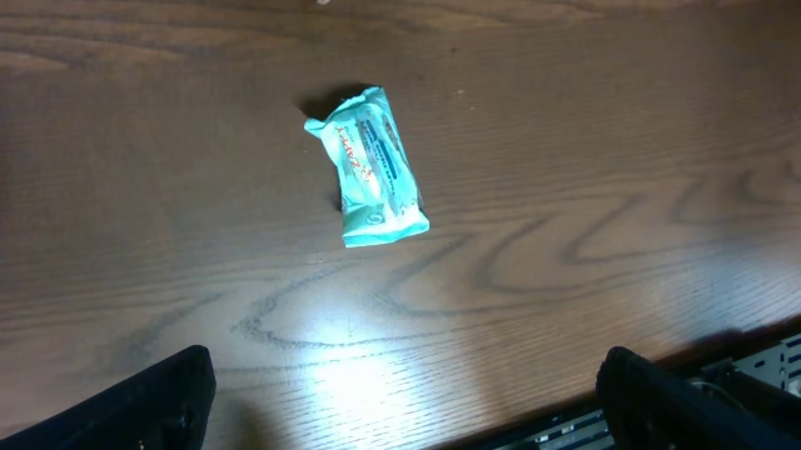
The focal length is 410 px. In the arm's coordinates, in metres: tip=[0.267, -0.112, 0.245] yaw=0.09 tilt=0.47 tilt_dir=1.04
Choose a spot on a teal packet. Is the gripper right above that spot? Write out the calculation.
Teal packet: at (384, 218)
Spot straight below the gripper: (315, 241)
Error right in the picture ≈ 0.050 m
Error up in the picture ≈ 0.022 m
Picture right, in the arm's axes = (cos(yaw), sin(yaw)) = (cos(0.09), sin(0.09)) = (0.996, 0.090)
Picture up, in the arm's axes = (-sin(yaw), cos(yaw)) = (-0.090, 0.996)
Move = error right · picture right + error up · picture up = 0.050 · (0.996, 0.090) + 0.022 · (-0.090, 0.996) = (0.048, 0.026) m
Goal = tip + move = (0.267, -0.112) + (0.048, 0.026) = (0.315, -0.086) m
Distance to move = √(0.048² + 0.026²) = 0.055 m
Lined up (within 0.02 m)? 0.055 ≥ 0.02, so no
